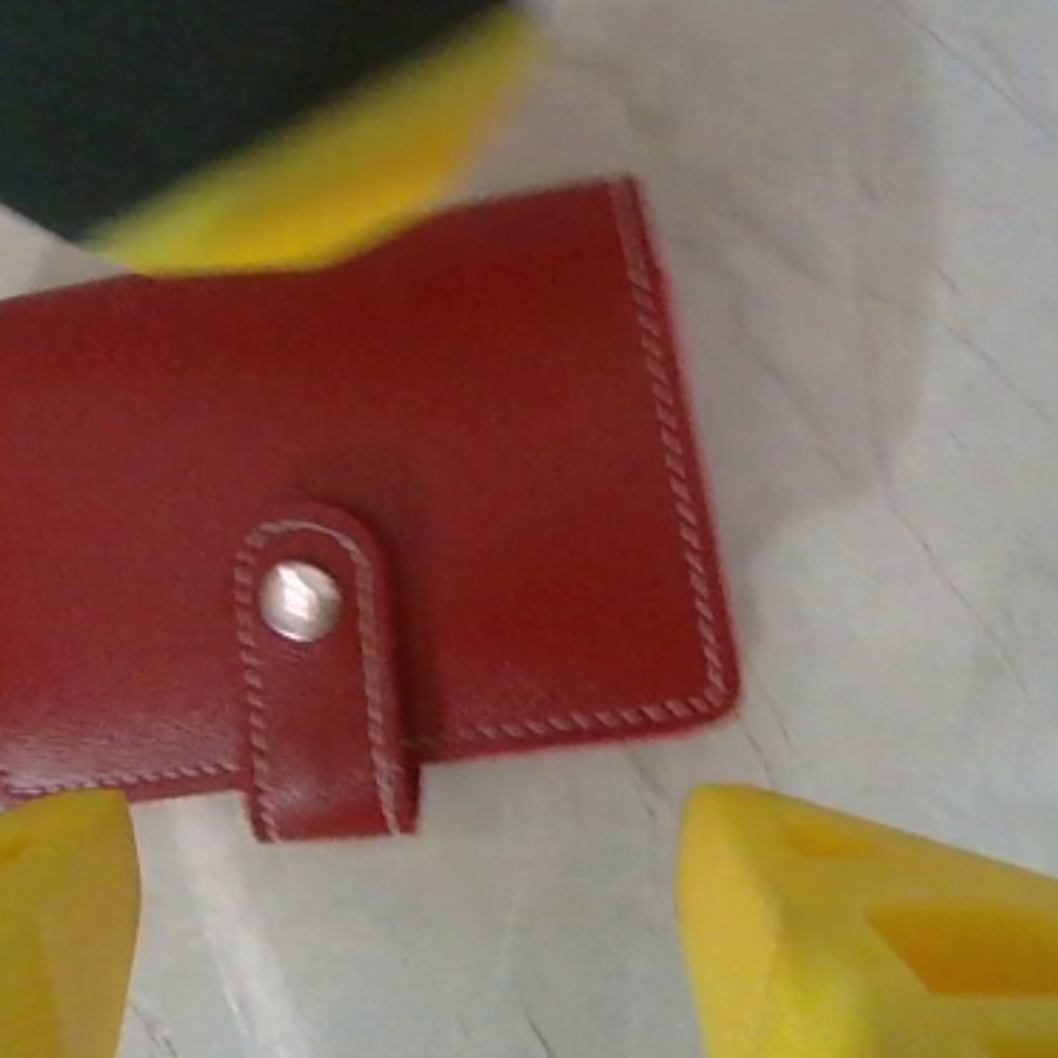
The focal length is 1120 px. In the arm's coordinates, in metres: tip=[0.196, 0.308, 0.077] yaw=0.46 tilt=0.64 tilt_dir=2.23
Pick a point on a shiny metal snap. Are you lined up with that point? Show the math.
Shiny metal snap: pixel (300, 600)
Spot straight below the gripper: (461, 764)
Error right in the image: about -0.020 m
Error up in the image: about 0.021 m
Image right, in the arm's axes = (cos(yaw), sin(yaw)) = (cos(0.46), sin(0.46)) = (0.896, 0.444)
Image up, in the arm's axes = (-sin(yaw), cos(yaw)) = (-0.444, 0.896)
Move = error right * image right + error up * image up = -0.020 * (0.896, 0.444) + 0.021 * (-0.444, 0.896) = (-0.027, 0.010) m
Goal = tip + move = (0.196, 0.308) + (-0.027, 0.010) = (0.169, 0.318) m
Length of the move = sqrt((-0.027)^2 + 0.010^2) = 0.029 m
Lined up (within 0.02 m)? 0.029 >= 0.02, so no
